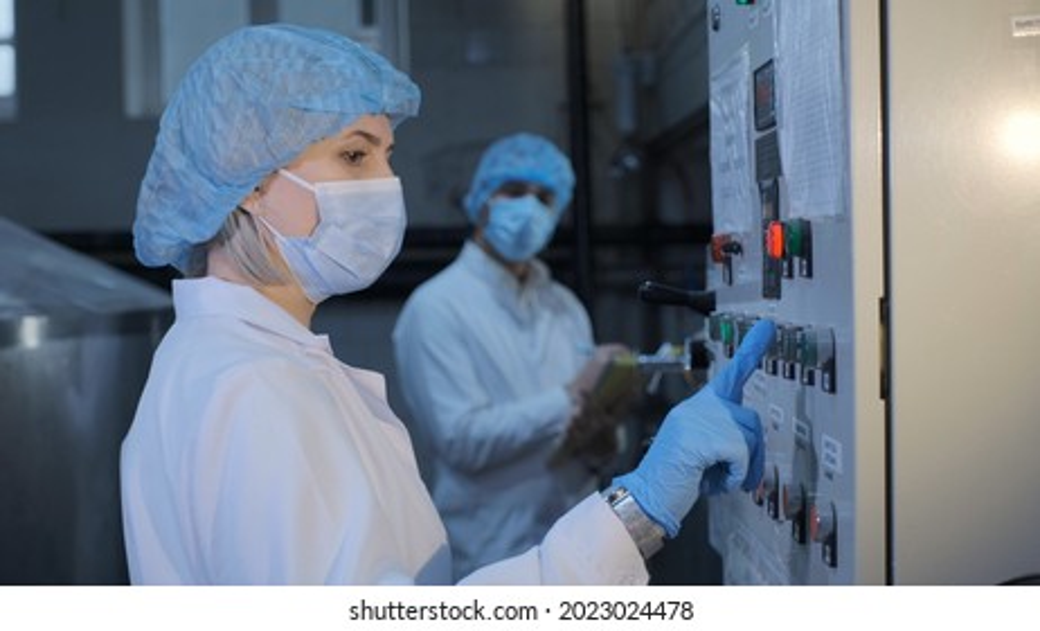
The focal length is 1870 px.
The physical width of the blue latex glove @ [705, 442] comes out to 0.1 metres.
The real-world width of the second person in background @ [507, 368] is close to 0.4 metres.
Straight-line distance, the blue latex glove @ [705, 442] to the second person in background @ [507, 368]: 1.4 metres.
